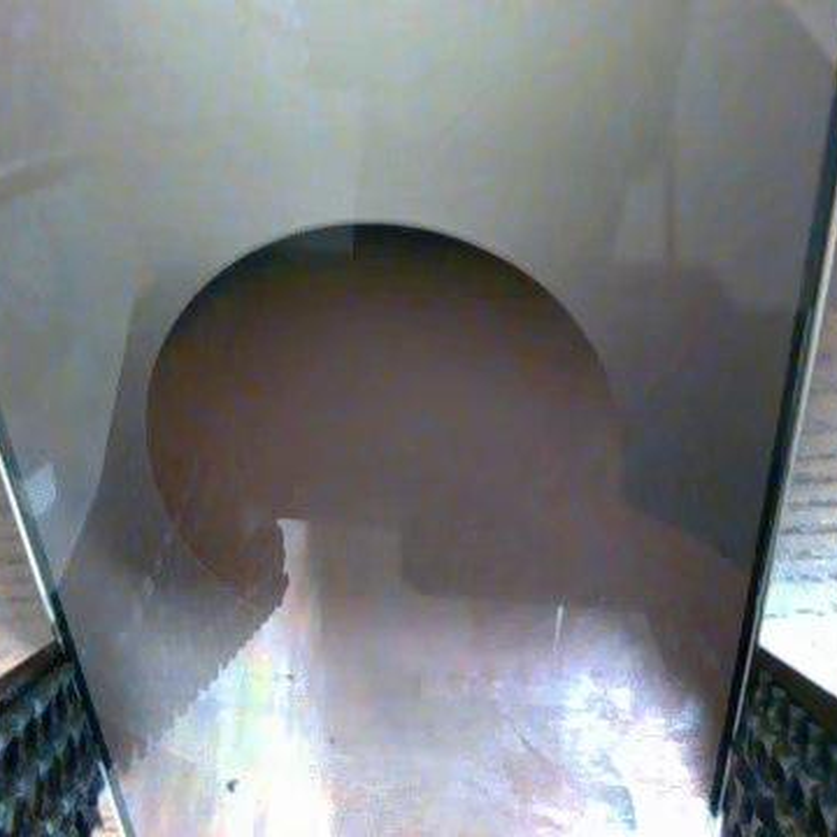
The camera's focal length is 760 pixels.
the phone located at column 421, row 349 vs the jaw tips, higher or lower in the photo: higher
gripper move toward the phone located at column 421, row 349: 0.00 meters right; 0.05 meters up; 0.01 meters back
